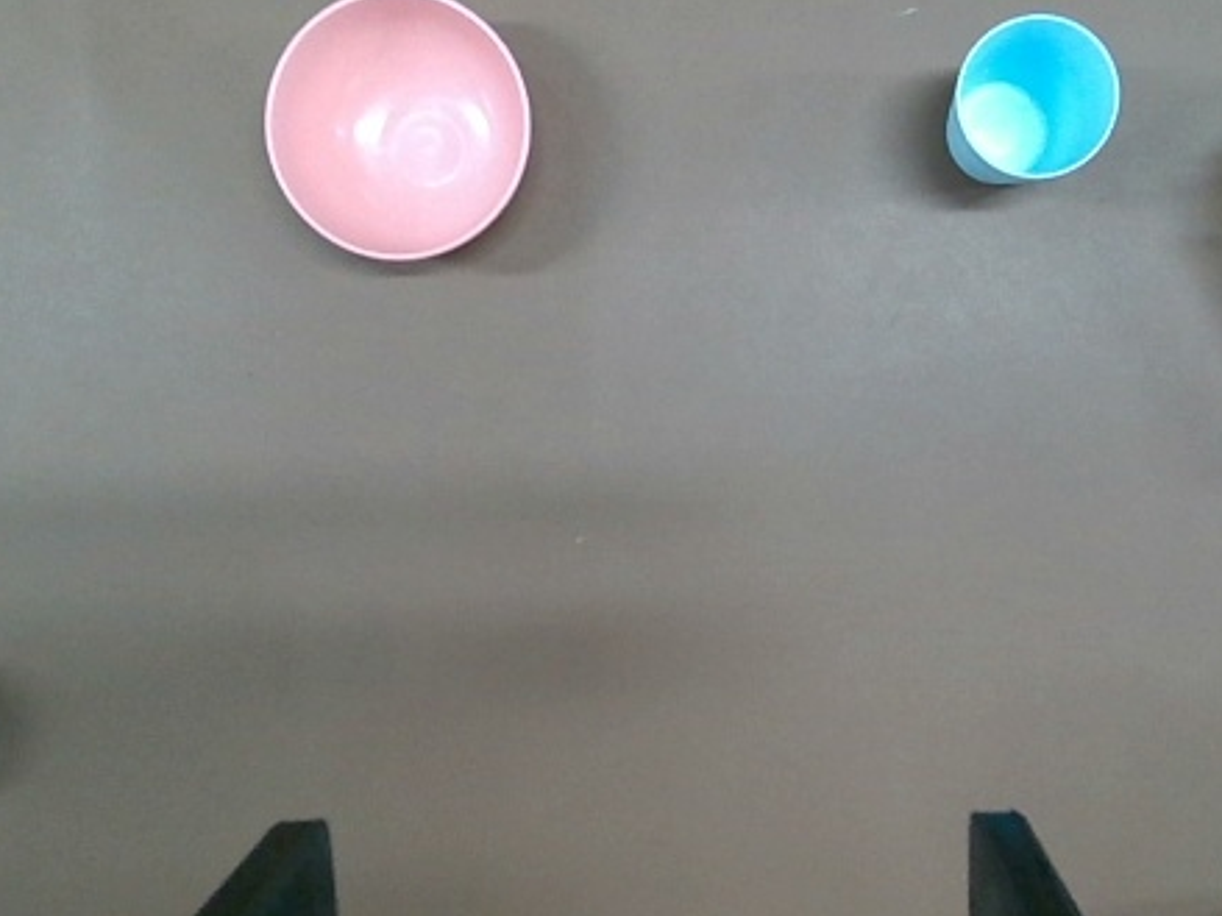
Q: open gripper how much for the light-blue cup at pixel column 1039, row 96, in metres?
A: 0.087 metres
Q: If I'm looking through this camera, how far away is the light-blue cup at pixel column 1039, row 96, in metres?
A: The depth is 0.566 metres.
